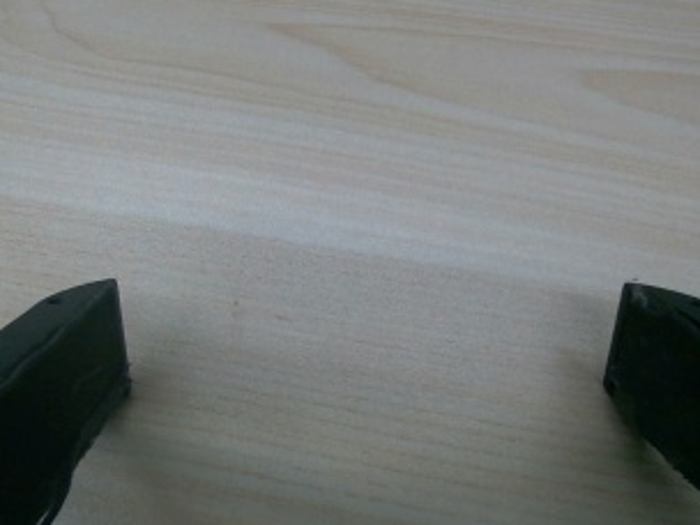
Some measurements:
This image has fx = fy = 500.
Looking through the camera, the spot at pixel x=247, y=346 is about 100 mm away.
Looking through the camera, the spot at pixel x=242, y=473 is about 89 mm away.
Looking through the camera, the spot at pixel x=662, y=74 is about 143 mm away.
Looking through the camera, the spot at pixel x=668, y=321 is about 75 mm away.
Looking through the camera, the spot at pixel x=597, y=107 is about 136 mm away.
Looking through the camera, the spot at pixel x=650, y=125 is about 134 mm away.
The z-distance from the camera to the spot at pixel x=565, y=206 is 120 mm.
